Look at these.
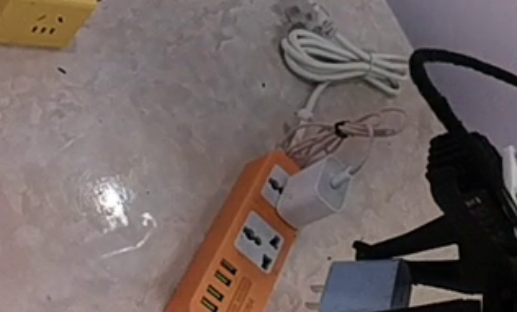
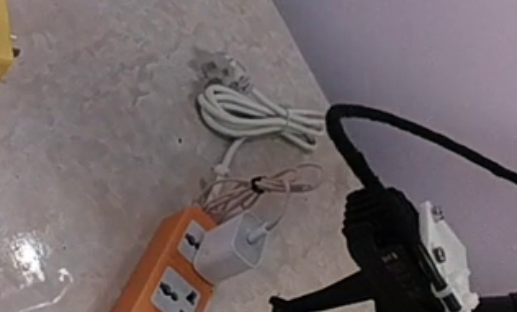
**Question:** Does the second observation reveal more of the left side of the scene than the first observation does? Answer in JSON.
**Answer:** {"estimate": "no"}

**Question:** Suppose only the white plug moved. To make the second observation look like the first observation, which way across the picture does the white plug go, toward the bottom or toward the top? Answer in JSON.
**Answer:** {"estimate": "toward the top"}

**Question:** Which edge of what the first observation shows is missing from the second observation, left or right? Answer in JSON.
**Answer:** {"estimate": "left"}

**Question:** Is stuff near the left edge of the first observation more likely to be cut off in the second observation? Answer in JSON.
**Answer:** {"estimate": "yes"}

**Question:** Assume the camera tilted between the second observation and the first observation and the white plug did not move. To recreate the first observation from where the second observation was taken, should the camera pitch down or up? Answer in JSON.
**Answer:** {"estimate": "down"}

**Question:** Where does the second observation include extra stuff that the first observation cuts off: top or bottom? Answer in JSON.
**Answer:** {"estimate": "top"}

